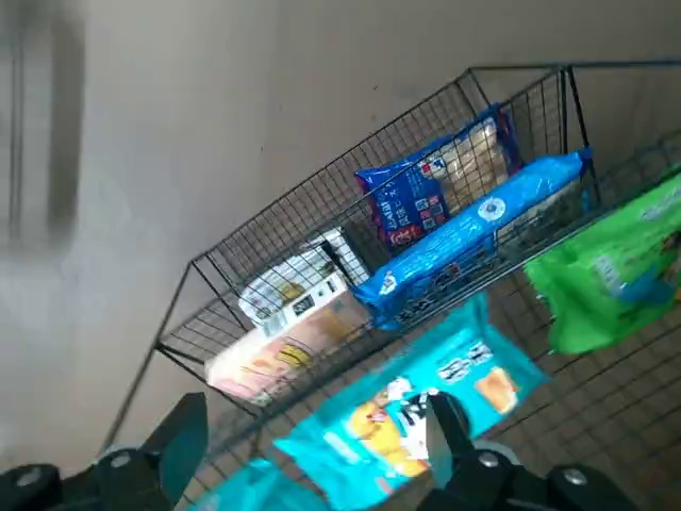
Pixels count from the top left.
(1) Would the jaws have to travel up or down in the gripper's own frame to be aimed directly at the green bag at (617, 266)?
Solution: up
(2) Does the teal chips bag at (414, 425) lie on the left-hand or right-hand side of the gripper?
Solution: right
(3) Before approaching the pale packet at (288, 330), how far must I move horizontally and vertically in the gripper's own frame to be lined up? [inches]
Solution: 1.5 to the left, 1.3 down
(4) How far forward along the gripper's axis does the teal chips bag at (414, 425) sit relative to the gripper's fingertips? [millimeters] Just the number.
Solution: 24
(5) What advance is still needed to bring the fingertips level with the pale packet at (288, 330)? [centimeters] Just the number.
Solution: 20.6
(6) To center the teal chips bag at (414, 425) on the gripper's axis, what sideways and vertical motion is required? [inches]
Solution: 1.6 to the right, 0.9 down
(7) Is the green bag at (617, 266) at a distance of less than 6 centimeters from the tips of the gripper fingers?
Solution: No
